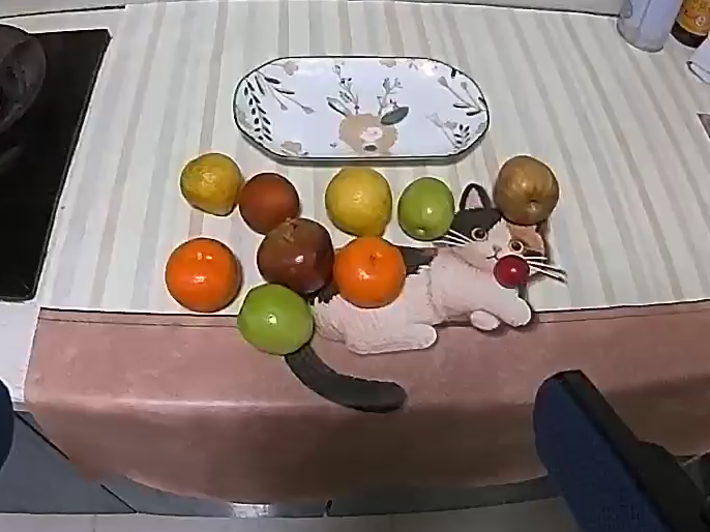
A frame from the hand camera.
Input: To push the fruits toward the toy cat, which side of the fruits does my hand go on, left or right, from the camera's view?
Output: left
Input: A tight bounding box around the toy cat must grow to also include the fruits. Which side edge has to be pushed outward, the right or left one?
Output: left
